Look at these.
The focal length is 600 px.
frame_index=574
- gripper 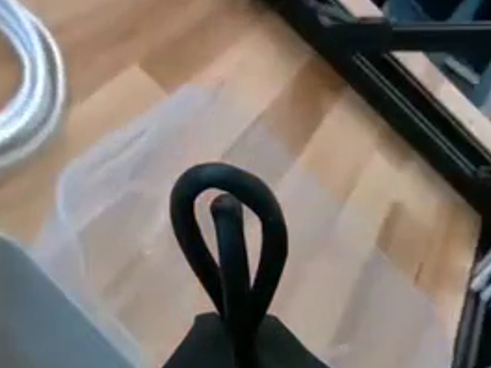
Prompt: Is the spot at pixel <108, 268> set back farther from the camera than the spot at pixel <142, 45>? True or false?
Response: false

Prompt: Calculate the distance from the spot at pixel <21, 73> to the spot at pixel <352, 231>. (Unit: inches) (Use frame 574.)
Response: 10.6 in

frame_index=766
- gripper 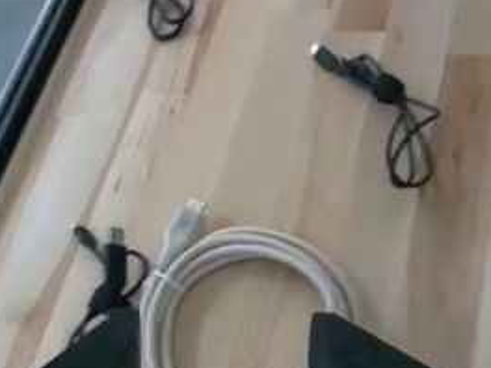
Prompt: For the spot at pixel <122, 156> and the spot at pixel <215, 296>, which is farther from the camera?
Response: the spot at pixel <122, 156>

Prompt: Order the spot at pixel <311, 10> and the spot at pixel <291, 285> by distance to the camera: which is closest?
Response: the spot at pixel <291, 285>

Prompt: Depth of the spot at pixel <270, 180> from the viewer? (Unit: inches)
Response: 16.9 in

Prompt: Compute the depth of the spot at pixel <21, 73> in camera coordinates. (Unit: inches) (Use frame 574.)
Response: 14.0 in

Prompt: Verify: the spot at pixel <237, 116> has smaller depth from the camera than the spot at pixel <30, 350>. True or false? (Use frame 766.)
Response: false

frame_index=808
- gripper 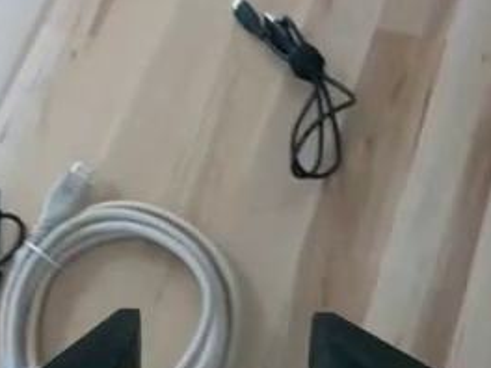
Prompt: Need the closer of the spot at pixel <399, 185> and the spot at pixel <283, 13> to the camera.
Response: the spot at pixel <399, 185>

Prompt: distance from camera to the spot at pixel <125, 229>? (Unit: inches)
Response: 13.6 in

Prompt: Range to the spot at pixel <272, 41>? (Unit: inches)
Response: 15.7 in

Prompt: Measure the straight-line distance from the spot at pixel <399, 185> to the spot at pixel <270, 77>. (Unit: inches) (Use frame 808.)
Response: 4.2 in

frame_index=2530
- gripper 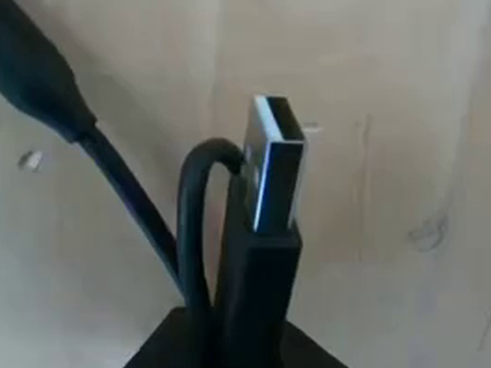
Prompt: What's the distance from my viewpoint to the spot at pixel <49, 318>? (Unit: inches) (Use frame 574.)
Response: 8.3 in

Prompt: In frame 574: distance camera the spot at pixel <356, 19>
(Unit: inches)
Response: 23.4 in

